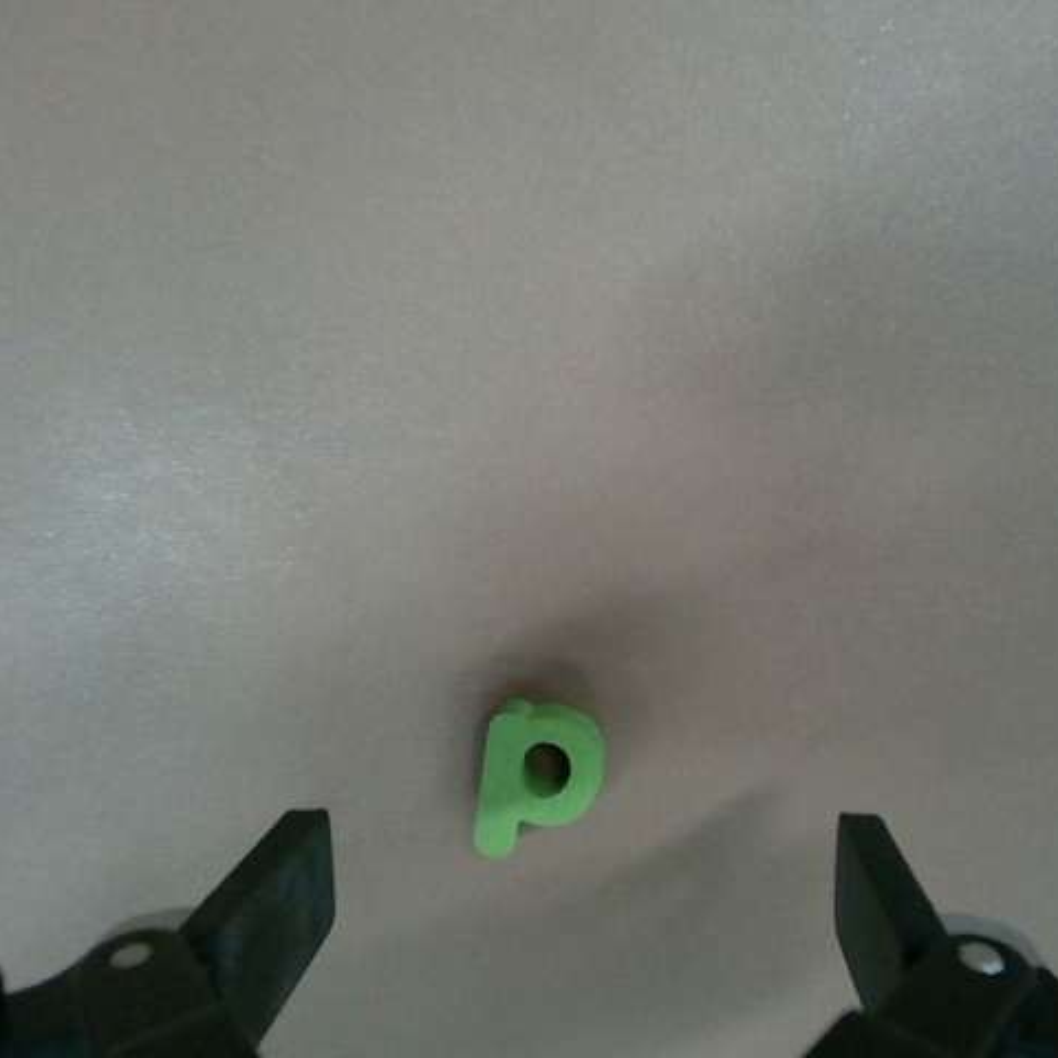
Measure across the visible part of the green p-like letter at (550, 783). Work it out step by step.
True span ≈ 2.3 cm
Edges: (484, 775), (598, 789)
Apparent span = √((598 − 484)² + (789 − 775)²) = 115 px
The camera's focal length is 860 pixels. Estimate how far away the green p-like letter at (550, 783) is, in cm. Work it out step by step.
Depth = focal length × true span / apparent span = 860 × 2.3 / 115 = 17.2 cm
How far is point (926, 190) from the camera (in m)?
0.161
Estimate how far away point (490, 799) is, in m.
0.173
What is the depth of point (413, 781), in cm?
18.2
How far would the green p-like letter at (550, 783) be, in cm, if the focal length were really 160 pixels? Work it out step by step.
Depth = focal length × true span / apparent span = 160 × 2.3 / 115 = 3.2 cm
